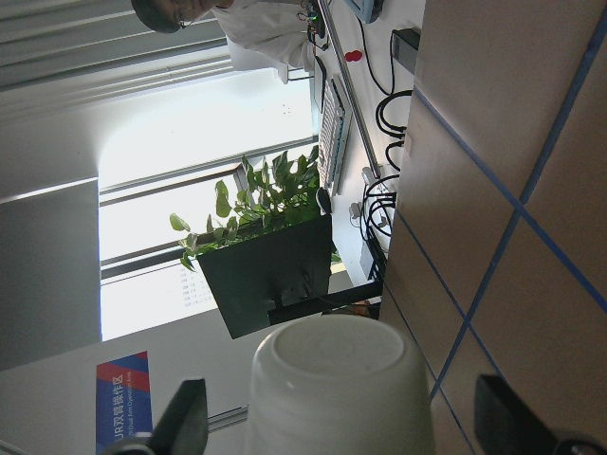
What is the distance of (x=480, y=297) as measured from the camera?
1.901ft

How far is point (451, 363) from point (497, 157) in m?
0.400

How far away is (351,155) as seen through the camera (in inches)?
47.21

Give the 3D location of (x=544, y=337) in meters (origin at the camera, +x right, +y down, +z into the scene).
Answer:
(0.255, 0.118, 0.469)

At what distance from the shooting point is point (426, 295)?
0.752m

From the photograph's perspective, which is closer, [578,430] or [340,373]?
[340,373]

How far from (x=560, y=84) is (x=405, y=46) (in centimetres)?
37.2

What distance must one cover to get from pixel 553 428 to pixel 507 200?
269 mm

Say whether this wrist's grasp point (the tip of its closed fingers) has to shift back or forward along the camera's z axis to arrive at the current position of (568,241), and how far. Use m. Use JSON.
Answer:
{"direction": "forward", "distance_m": 0.238}

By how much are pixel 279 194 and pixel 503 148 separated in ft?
8.649

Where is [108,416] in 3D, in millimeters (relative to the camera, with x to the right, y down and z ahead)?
(-1056, 1015, 2358)

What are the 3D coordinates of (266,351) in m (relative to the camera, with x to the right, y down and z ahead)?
(-0.015, 0.048, 0.171)

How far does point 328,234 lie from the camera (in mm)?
1060

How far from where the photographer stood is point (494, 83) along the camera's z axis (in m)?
0.438

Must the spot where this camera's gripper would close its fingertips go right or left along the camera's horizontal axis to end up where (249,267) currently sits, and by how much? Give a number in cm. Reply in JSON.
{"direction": "left", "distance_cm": 14.4}

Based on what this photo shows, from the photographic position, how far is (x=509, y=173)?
0.452 meters

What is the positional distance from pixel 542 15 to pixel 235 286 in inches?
34.77

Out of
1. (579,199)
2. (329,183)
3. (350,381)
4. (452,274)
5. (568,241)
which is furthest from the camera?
(329,183)

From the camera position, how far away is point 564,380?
0.456 metres

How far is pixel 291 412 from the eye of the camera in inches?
6.30

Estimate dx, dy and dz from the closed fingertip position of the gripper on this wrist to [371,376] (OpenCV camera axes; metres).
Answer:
(0.012, -0.003, 0.002)

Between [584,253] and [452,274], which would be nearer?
[584,253]

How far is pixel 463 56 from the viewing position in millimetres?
473

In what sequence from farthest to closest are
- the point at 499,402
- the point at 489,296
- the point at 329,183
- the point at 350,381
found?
the point at 329,183 > the point at 489,296 > the point at 350,381 > the point at 499,402

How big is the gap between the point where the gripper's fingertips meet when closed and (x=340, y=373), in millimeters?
9

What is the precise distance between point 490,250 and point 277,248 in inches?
23.06

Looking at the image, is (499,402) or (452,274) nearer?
(499,402)
